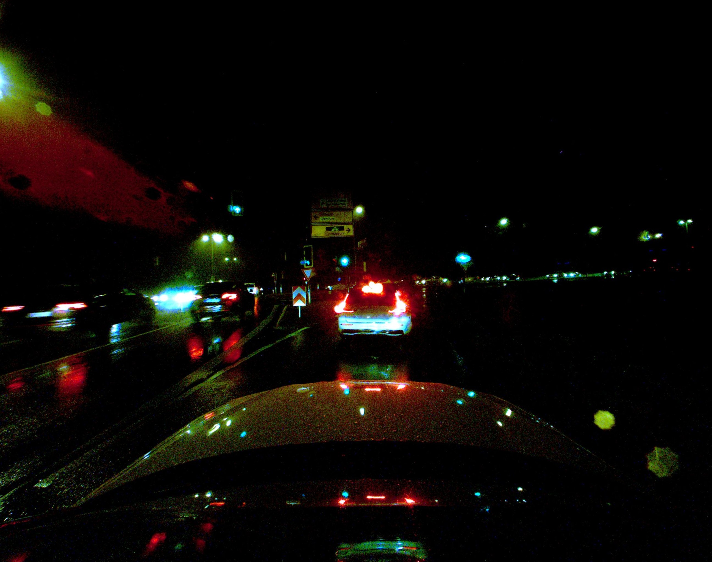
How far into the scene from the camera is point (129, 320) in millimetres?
8671

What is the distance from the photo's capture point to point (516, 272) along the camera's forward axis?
260 feet

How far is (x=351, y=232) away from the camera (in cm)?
1571

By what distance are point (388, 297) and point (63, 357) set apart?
7144 mm

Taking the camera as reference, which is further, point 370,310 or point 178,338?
point 178,338

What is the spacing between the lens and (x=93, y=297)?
25.9 ft

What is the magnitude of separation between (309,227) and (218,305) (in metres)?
7.20

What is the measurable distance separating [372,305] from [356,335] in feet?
2.49

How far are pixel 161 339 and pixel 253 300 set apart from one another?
6.01 metres

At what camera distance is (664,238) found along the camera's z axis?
87.1ft

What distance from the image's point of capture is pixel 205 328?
904 cm

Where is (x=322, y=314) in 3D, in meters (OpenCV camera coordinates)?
(-1.53, 1.40, 10.65)

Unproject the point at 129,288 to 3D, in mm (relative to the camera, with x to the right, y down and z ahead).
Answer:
(-7567, 291, 8700)

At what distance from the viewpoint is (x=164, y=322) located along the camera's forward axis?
411 inches

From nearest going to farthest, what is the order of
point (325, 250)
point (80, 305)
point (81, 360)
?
point (81, 360) < point (80, 305) < point (325, 250)

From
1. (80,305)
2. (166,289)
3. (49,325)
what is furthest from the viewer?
(166,289)

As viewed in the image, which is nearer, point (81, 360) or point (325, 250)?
point (81, 360)

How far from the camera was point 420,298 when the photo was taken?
18134mm

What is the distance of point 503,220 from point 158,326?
4422cm

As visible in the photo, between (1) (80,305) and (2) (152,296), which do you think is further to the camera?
(2) (152,296)

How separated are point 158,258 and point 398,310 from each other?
4324 centimetres

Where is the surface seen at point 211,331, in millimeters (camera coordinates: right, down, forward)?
(-4572, 1587, 8163)

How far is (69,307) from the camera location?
23.4ft
